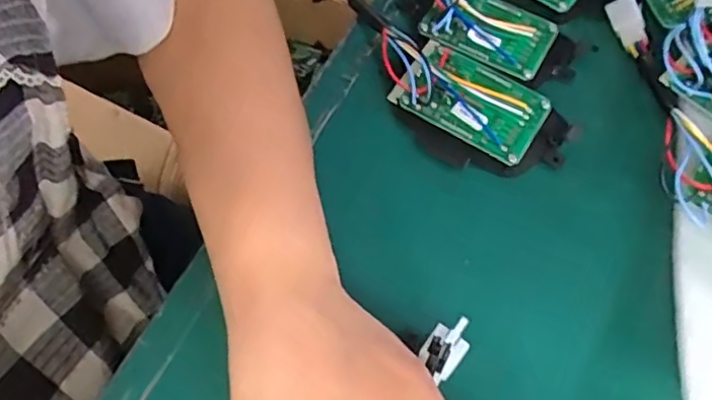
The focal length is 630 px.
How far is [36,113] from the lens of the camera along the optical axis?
11.87 inches

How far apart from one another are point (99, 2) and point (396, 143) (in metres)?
0.17

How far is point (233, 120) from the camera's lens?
0.30 metres

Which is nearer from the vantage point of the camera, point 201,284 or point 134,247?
point 201,284

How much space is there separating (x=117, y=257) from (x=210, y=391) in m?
0.18

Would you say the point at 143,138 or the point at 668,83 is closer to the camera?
the point at 668,83

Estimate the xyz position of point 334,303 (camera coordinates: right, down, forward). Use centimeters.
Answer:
(-0.9, 4.5, 27.2)

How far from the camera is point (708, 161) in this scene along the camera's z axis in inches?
13.06

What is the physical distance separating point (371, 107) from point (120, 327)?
0.24 m

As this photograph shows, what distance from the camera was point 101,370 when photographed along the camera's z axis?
0.41m

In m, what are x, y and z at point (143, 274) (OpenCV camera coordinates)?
(-0.155, 0.054, 0.457)

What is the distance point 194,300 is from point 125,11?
0.14 metres

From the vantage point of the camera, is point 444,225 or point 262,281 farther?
point 444,225

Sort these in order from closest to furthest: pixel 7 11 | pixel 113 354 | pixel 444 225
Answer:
pixel 7 11 → pixel 444 225 → pixel 113 354

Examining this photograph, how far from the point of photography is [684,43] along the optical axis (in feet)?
1.17

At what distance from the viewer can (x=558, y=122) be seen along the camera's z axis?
0.36 m

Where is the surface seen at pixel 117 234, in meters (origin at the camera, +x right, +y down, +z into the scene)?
(-0.164, 0.023, 0.432)

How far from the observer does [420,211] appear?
0.36 m

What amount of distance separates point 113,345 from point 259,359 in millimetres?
223

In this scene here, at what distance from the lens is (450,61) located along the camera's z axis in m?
0.38

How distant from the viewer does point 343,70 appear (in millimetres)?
383

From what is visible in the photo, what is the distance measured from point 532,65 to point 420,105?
0.08 m

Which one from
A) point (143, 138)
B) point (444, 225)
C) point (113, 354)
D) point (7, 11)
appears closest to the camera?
point (7, 11)
